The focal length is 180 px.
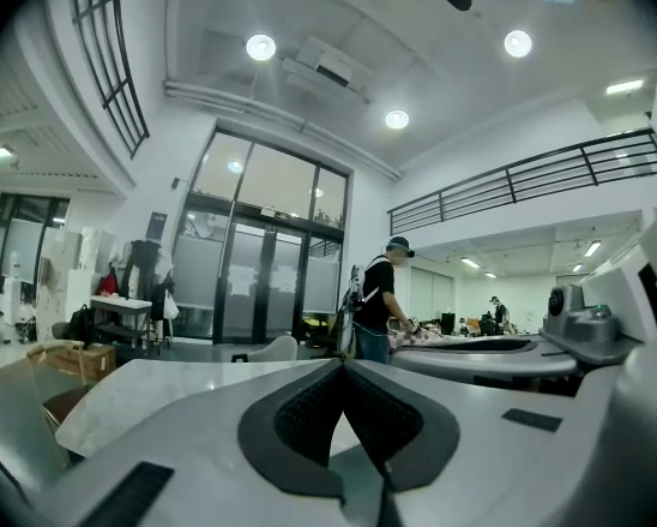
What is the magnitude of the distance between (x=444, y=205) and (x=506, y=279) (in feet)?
12.421

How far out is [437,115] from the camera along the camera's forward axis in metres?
2.804

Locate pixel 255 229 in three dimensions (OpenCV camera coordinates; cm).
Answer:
(-140.7, -65.7, 339.3)

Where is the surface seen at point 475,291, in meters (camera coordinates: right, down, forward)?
(5.074, 0.917, 5.159)

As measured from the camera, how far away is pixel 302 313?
11.922 feet

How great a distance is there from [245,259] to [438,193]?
4.157m

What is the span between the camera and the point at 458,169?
3.011 m

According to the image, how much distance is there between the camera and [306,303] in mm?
3732

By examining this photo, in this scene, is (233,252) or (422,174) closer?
(233,252)

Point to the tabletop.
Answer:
[131, 391]

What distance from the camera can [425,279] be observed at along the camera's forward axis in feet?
17.279

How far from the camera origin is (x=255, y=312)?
127.41 inches

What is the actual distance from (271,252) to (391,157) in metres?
3.784

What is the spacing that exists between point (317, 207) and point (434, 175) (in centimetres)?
280.7

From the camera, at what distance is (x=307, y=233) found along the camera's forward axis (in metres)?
3.884

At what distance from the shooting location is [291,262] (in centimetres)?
368.9

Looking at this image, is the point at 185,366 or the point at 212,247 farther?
the point at 212,247
